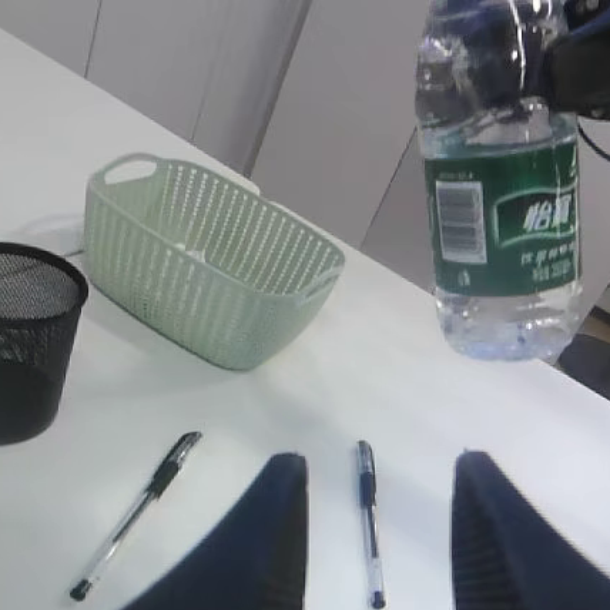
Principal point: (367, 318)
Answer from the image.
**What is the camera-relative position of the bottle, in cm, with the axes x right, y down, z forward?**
(4.7, -6.0, 25.4)

